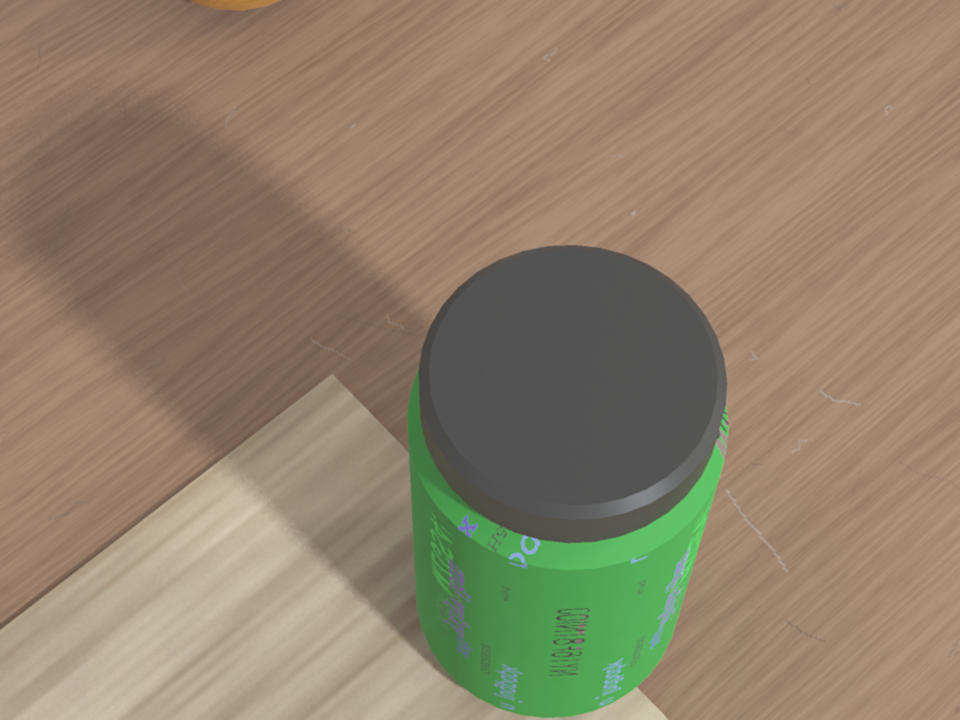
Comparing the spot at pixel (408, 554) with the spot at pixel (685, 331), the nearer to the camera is the spot at pixel (685, 331).
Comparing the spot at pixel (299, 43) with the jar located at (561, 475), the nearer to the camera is the jar located at (561, 475).
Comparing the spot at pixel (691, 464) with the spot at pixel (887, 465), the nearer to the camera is the spot at pixel (691, 464).
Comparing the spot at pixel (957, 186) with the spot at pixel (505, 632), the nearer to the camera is the spot at pixel (505, 632).
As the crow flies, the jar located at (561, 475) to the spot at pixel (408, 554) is 126 millimetres.
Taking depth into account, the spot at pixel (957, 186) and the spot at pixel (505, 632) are 203 millimetres apart.
